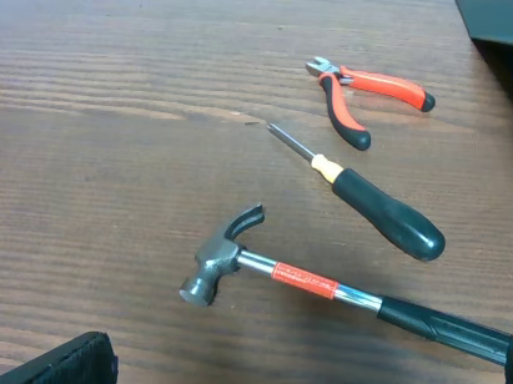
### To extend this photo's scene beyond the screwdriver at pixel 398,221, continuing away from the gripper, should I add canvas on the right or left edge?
right

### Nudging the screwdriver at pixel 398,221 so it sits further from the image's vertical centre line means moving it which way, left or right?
right

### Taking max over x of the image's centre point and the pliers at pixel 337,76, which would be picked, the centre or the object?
the object

